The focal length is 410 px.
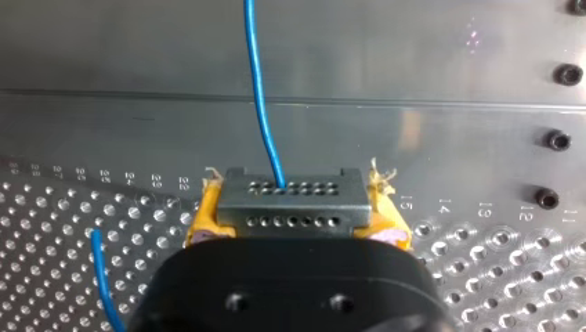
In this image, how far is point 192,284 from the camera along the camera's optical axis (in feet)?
0.25

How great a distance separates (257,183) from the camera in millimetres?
128

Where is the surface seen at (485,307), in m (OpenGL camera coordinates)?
(0.110, -0.078, -0.236)

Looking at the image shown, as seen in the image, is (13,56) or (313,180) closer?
(313,180)

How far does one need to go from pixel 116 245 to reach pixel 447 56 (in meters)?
0.25

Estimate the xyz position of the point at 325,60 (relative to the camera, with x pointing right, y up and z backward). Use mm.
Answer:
(18, 59, -221)

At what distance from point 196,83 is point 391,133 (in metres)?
0.12

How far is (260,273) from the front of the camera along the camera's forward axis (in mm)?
79

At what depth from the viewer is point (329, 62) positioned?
0.22 metres

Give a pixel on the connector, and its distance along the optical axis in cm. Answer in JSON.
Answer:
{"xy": [290, 204], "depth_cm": 11.7}

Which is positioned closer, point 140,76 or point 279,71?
point 279,71

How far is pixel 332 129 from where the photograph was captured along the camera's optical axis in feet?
0.76

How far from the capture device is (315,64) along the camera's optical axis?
8.79 inches

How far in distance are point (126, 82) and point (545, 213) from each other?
250 millimetres

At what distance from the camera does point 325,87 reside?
22.6cm

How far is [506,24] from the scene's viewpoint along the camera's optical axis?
194mm

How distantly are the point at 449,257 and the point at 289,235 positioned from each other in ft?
0.49

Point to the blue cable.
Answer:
(259, 104)

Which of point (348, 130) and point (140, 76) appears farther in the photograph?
point (140, 76)
